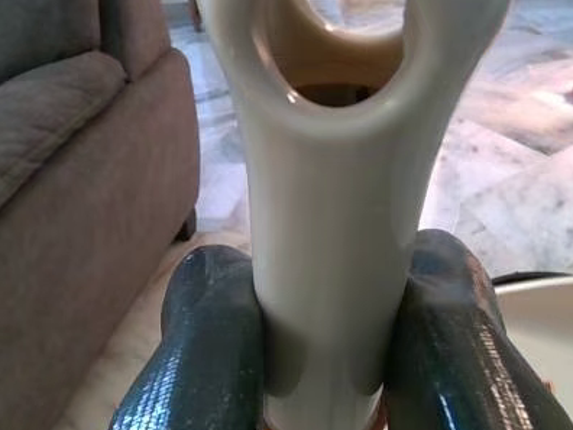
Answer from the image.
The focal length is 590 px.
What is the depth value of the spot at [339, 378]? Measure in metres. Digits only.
0.085
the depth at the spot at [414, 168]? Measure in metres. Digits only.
0.065
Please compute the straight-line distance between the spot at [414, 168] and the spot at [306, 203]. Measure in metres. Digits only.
0.012
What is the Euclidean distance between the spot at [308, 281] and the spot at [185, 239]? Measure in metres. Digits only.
1.390
